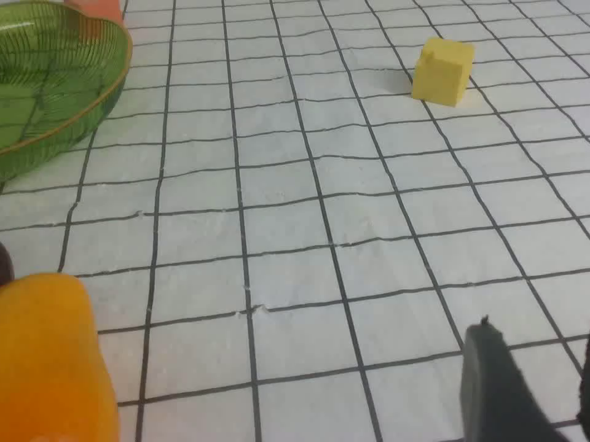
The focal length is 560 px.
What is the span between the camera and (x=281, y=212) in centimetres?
34.6

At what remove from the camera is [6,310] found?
22.1cm

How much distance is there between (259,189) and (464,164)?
0.143m

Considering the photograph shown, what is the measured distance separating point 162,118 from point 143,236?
126mm

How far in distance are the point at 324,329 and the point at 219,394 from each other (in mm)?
61

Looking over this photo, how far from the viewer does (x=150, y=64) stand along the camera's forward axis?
0.480 metres

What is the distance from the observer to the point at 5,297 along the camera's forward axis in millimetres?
230

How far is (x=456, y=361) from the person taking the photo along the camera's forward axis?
0.268 m

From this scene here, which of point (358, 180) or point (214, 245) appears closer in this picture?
point (214, 245)

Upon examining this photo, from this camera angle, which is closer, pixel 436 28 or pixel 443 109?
pixel 443 109

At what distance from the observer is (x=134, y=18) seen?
0.546 metres

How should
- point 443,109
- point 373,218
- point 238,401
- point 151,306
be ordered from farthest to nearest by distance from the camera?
point 443,109 → point 373,218 → point 151,306 → point 238,401

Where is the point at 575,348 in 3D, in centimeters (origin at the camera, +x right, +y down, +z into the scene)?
(14.0, 6.4, 27.3)

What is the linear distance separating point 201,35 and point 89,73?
114 millimetres

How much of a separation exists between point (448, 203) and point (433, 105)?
0.117 meters

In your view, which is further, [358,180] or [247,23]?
[247,23]

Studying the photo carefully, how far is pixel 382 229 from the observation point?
1.100 feet

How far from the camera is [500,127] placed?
16.31 inches

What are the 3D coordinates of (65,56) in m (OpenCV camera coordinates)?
(-0.189, -0.136, 0.471)

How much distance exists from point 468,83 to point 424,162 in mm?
120

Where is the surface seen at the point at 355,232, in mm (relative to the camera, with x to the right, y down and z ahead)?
(36, 7, 333)

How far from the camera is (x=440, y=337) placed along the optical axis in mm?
278

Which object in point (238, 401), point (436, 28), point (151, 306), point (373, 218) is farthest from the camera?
point (436, 28)
